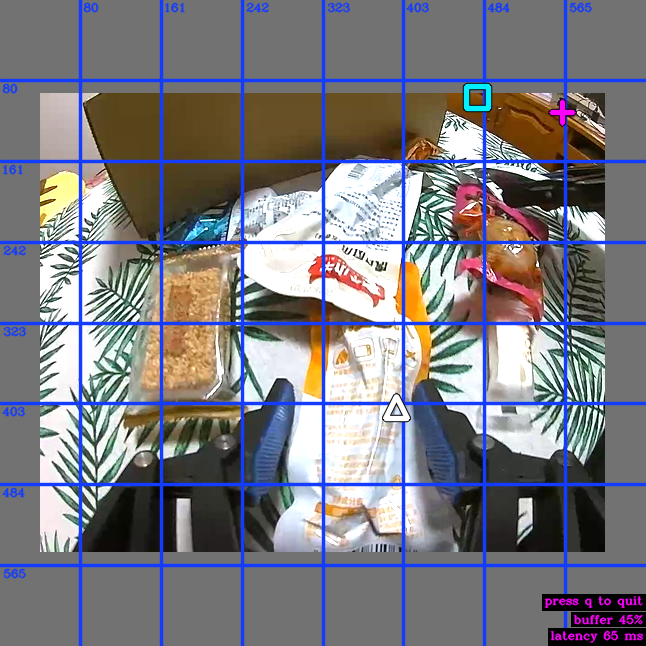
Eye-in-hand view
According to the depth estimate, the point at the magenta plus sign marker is 0.659 meters from the camera.
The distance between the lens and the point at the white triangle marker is 0.108 meters.
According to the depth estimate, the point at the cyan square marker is 0.968 meters from the camera.
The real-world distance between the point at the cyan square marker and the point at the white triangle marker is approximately 1.632 meters.
